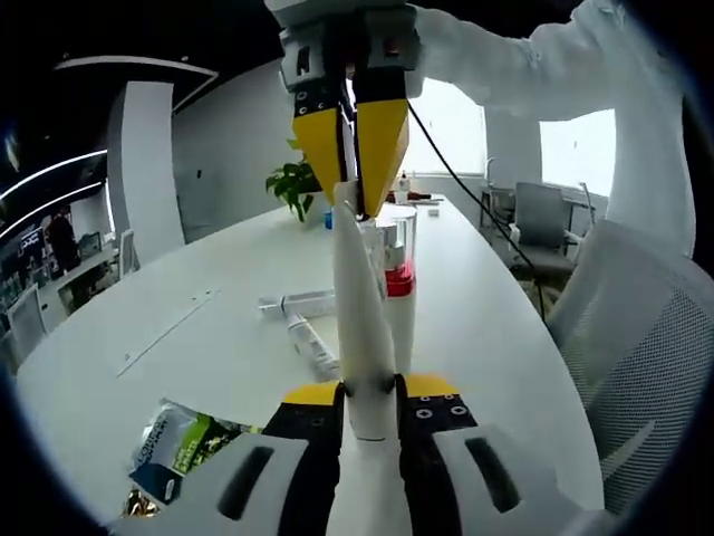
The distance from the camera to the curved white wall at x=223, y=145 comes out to two hundred thirty-two centimetres.
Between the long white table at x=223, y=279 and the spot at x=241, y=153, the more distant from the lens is the spot at x=241, y=153.
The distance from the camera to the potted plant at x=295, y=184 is eighty-six centimetres.
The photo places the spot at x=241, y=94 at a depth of two hundred five centimetres.
